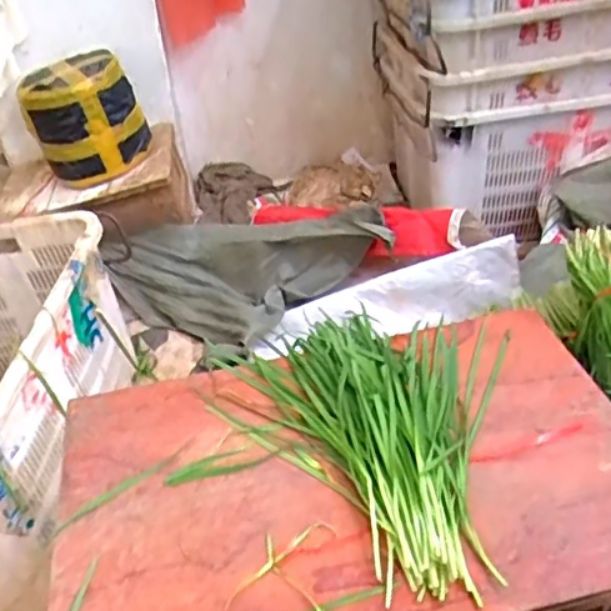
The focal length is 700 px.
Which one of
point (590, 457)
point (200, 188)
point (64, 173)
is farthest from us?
point (200, 188)

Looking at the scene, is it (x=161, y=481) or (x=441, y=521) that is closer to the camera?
(x=441, y=521)

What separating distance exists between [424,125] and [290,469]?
1.084 m

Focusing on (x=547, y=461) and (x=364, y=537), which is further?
(x=547, y=461)

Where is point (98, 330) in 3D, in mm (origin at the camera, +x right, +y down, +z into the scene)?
(-365, 44, 1234)

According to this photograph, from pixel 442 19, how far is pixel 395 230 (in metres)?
0.461

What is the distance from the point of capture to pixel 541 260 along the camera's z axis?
142.5 cm

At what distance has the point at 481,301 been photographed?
144.3cm

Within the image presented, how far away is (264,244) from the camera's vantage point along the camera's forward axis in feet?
4.993

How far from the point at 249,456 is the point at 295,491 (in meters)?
0.075

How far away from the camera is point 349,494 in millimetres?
691

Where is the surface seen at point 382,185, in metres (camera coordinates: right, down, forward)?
(0.242, -0.375, 2.176)

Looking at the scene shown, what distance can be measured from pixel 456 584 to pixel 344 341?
35.3 cm

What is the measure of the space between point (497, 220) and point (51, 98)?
1051 mm

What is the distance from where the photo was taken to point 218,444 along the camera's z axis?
776 mm

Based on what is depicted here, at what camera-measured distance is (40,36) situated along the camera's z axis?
1.736m

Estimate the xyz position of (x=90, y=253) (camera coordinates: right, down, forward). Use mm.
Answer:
(-367, -90, 1193)

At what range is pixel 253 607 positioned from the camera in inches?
24.06

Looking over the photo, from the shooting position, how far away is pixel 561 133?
1.568 meters

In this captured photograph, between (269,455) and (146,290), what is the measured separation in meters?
0.918

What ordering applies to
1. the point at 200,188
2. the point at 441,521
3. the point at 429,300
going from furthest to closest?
1. the point at 200,188
2. the point at 429,300
3. the point at 441,521

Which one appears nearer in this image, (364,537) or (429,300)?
(364,537)

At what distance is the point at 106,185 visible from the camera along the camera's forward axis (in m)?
1.554
